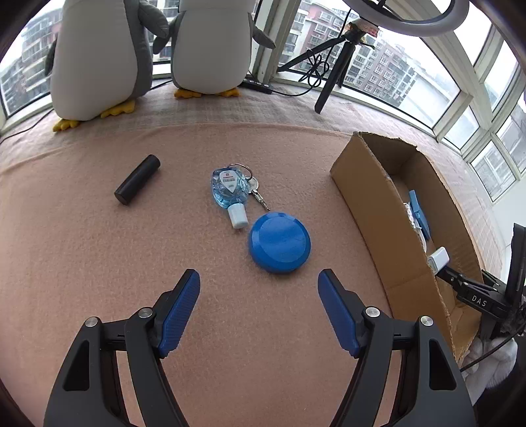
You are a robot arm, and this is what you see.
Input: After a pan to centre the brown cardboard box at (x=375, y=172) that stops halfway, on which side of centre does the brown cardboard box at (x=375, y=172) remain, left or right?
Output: right
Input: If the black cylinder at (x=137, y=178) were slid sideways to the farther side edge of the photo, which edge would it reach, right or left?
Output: right
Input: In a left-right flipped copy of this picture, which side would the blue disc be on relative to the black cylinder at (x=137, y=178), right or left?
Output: left
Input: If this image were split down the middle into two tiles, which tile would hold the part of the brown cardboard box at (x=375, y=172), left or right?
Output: right
